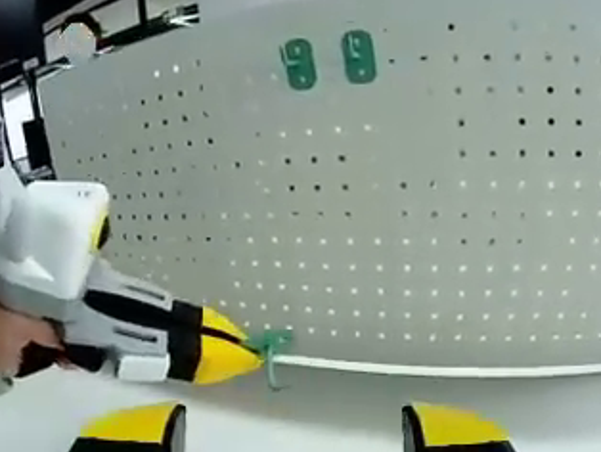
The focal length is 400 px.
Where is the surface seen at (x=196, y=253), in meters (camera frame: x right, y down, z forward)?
(-0.115, 0.031, 0.437)

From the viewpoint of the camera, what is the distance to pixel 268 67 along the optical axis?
0.33m

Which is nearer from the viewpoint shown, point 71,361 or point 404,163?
point 71,361

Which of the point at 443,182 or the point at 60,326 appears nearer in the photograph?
the point at 60,326

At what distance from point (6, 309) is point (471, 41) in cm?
36.8

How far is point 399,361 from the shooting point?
0.40 meters

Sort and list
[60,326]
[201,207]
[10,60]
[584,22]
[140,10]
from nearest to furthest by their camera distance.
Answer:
[60,326] → [584,22] → [201,207] → [10,60] → [140,10]

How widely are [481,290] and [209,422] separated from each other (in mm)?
291

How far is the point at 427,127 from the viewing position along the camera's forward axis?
12.17 inches

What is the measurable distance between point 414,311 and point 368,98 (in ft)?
0.66

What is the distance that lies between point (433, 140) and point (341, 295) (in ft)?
0.57

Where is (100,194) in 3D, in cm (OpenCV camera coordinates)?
(-11.4, -1.8, 21.1)

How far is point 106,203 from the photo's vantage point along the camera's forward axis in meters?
0.21

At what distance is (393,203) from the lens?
34.2 centimetres

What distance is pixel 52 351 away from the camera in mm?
210

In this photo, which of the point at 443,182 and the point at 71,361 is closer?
the point at 71,361

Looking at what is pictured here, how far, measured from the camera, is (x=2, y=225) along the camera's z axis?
16.2cm

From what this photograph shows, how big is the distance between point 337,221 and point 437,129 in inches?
4.76

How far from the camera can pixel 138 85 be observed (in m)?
0.38

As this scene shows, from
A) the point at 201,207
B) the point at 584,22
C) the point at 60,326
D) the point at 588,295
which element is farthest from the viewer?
the point at 201,207

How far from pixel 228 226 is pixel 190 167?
0.07 meters

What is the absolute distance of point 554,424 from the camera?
287 mm

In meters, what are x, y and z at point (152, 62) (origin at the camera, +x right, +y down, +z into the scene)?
(-0.149, -0.166, 0.368)
